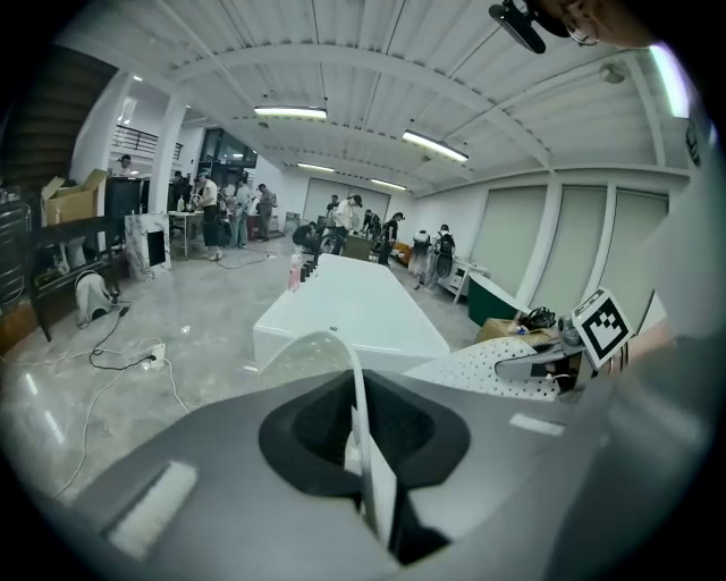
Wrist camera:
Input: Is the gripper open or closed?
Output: It's hard to tell for sure from this view.
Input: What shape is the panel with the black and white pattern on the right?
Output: Square
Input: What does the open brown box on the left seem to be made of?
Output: Cardboard
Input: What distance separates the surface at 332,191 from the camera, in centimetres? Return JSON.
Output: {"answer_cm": 536}
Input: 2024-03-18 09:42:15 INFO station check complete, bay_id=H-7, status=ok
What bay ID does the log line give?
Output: H-7
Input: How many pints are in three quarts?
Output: 6 pints
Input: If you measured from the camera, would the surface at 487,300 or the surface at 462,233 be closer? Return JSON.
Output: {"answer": "surface at 487,300"}
